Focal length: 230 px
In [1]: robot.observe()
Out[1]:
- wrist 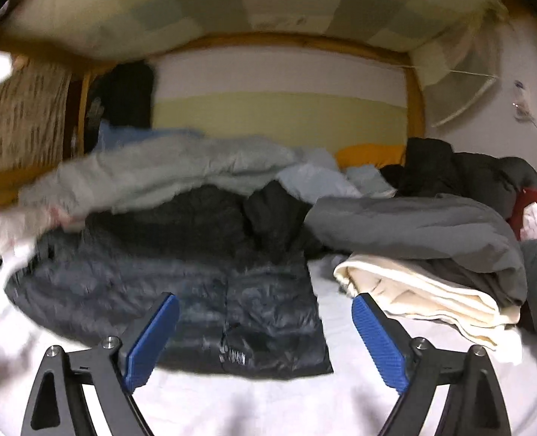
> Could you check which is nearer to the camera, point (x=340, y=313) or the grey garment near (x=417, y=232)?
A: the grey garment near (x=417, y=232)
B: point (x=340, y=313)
A
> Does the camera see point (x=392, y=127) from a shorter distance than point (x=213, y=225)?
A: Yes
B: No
B
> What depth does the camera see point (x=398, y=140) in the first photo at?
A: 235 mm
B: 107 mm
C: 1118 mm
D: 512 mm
C
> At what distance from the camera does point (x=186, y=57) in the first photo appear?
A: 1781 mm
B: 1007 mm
B
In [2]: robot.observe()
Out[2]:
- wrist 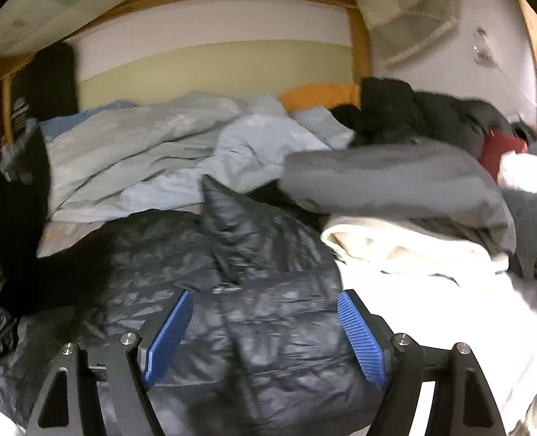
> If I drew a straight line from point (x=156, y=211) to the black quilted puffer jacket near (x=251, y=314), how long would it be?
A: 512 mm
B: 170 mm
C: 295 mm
C
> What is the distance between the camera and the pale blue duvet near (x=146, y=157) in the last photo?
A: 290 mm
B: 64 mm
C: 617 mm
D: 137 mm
C
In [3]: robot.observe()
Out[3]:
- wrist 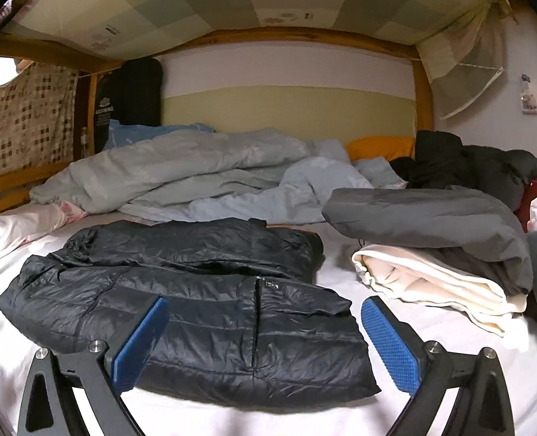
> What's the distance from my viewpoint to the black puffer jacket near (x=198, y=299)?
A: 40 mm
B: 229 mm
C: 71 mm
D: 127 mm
B
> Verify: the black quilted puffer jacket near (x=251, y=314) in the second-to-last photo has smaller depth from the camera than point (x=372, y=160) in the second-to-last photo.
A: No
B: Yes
B
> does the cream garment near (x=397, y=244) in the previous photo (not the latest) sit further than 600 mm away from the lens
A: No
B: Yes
A
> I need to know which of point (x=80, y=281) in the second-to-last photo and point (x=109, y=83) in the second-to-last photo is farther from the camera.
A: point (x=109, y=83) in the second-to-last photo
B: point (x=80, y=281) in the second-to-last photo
A
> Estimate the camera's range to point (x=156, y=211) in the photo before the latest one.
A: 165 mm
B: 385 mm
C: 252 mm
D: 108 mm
B
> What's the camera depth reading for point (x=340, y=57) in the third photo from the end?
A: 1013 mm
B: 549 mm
A
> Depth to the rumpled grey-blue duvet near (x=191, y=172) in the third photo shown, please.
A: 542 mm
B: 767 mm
B
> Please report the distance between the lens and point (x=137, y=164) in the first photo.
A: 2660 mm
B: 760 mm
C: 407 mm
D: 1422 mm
B
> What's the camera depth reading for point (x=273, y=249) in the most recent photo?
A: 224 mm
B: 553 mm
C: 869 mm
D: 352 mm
D
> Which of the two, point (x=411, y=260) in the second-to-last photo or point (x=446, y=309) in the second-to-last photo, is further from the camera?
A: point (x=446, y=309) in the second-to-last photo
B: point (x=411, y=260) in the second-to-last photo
B
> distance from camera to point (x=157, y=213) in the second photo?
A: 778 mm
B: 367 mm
B
